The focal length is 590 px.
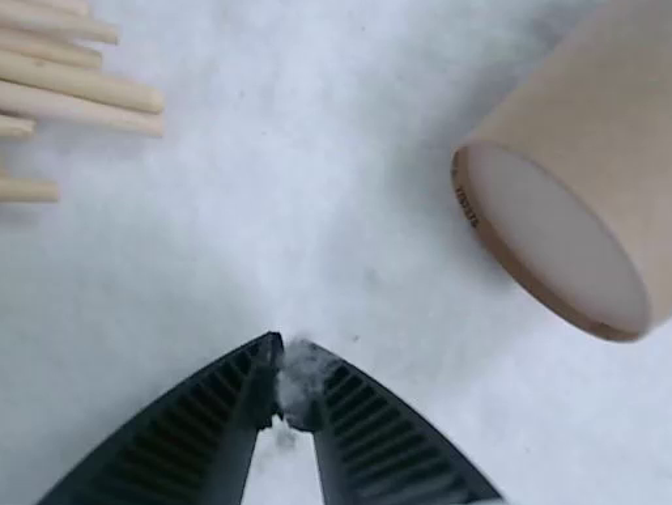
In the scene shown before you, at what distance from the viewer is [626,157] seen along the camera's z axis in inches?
4.27

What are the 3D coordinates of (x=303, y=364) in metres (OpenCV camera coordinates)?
(-0.007, 0.023, 0.123)

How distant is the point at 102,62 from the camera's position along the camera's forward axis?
5.72 inches

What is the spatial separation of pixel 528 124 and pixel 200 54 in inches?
3.28

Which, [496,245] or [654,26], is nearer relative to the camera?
[654,26]

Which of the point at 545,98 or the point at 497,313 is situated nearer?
the point at 545,98

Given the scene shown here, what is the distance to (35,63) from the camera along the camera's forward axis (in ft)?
0.442

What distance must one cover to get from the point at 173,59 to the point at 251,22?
0.89 inches

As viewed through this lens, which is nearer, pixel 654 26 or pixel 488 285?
pixel 654 26

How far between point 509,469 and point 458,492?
87 mm

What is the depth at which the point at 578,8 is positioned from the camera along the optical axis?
0.176 meters

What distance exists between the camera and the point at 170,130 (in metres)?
0.149

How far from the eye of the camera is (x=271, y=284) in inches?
6.03

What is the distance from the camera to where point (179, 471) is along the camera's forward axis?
9.1 cm

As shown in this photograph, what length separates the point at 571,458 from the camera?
17.0 centimetres

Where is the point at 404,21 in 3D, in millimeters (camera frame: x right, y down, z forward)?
(19, -63, 164)

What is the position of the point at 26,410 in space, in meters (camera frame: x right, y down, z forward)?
(-0.074, 0.038, 0.139)

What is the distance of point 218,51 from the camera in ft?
0.499

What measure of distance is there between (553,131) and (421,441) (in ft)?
0.209

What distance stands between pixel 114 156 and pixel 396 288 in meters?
0.081

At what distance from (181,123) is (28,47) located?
0.123 feet
